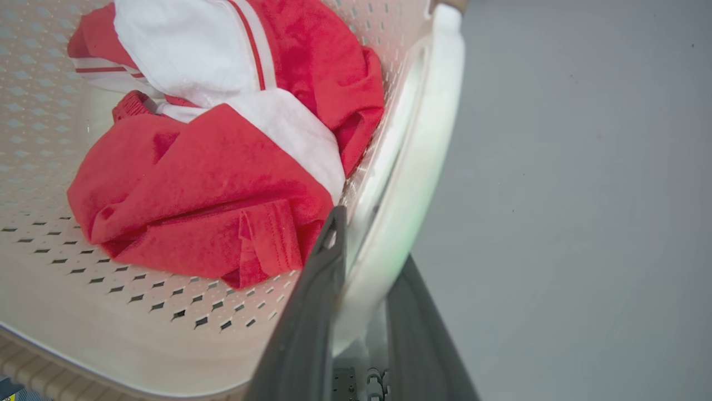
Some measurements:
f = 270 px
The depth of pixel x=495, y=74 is 0.437 m.
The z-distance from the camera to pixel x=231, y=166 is 0.181 m.
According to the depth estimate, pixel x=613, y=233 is 0.419 m from the camera.
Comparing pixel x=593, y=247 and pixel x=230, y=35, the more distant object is pixel x=593, y=247.
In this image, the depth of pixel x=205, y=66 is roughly 0.211 m.
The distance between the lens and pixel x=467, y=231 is 0.418 m.
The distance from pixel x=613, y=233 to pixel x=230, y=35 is 0.576 m.
